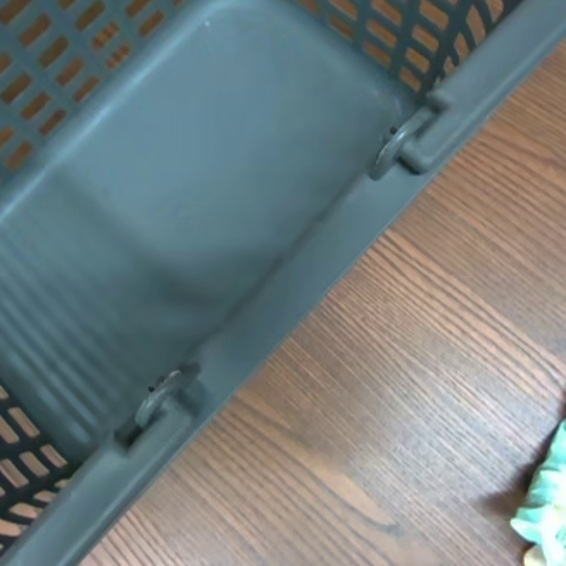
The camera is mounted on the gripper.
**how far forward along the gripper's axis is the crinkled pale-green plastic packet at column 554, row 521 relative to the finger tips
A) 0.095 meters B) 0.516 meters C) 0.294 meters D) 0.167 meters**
D

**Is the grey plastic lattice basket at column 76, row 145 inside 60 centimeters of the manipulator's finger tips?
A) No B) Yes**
B

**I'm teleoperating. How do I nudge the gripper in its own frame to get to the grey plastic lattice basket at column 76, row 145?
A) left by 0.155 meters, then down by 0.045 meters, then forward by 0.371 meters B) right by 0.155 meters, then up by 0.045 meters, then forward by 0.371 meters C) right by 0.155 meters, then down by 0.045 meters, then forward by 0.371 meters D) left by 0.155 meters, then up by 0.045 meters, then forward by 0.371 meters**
A

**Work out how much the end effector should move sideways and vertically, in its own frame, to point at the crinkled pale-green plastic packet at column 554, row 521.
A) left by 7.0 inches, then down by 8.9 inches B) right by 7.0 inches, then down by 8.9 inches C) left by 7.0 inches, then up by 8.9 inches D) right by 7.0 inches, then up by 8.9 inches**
B

